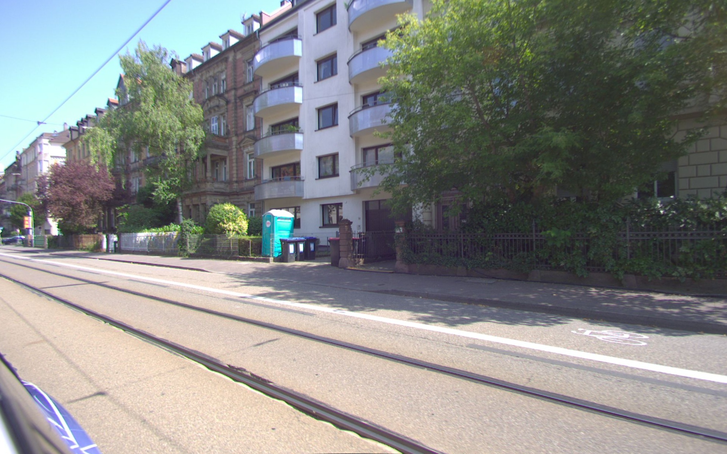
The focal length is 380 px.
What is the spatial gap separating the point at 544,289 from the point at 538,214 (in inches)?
89.1

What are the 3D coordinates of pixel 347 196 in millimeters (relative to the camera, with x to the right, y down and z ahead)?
(-585, -1639, 21476)

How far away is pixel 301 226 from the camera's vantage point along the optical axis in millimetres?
24088

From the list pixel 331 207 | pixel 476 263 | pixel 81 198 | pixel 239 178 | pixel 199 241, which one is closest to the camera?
pixel 476 263

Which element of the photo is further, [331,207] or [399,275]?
[331,207]

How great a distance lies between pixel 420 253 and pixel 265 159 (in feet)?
57.6

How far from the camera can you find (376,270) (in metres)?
13.2

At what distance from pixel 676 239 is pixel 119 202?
4412cm

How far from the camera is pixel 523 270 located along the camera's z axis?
9.74 metres

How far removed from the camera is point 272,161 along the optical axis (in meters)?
25.9

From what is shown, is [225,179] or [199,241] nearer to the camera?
[199,241]

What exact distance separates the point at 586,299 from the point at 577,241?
8.18ft

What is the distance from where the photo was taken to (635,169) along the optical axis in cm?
866

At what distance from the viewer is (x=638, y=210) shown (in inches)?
334

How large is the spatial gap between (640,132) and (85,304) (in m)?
12.6

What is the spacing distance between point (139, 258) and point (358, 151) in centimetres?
1442

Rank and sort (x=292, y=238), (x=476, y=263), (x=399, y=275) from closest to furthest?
(x=476, y=263), (x=399, y=275), (x=292, y=238)

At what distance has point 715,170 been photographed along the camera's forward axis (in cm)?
1171

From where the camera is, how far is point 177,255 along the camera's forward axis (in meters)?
22.3

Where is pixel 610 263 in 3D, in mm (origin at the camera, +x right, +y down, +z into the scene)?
(6929, 1000, 10337)

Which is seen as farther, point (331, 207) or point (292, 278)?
point (331, 207)

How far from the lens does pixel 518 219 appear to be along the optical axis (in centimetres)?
992

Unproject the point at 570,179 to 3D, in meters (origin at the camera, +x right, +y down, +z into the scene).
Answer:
(5.08, -1.07, 9.00)
